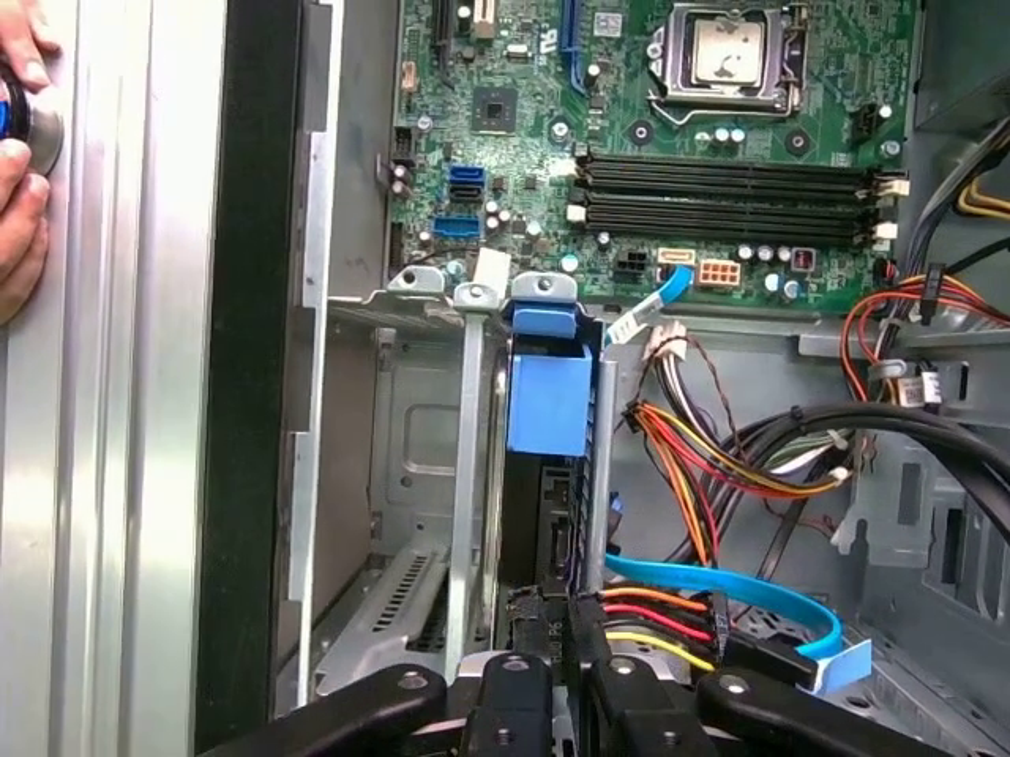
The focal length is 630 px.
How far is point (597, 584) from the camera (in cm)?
17.8
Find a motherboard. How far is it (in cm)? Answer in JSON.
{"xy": [611, 142], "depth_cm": 30.6}
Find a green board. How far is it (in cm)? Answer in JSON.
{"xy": [857, 38], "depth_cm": 29.9}
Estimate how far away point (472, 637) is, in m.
0.179
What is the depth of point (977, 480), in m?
0.211
